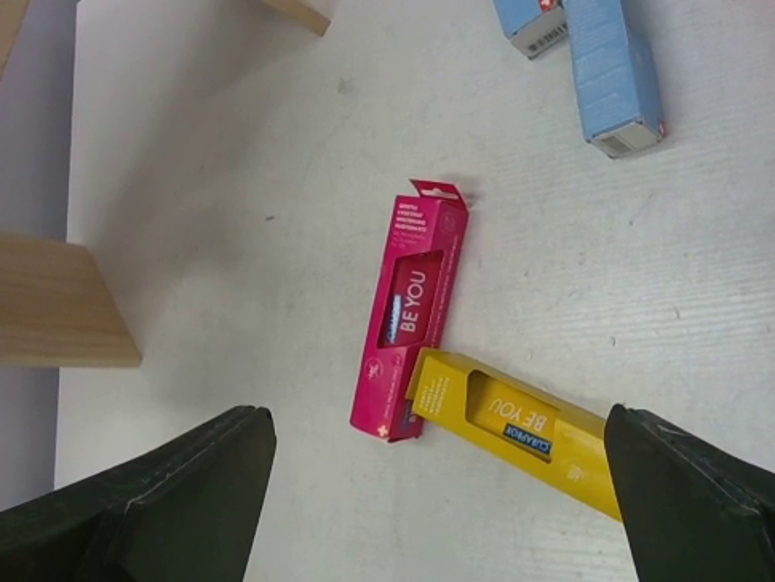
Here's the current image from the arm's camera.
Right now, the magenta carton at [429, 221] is 26.8 cm from the gripper tips.
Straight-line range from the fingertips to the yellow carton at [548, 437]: 21.4 cm.
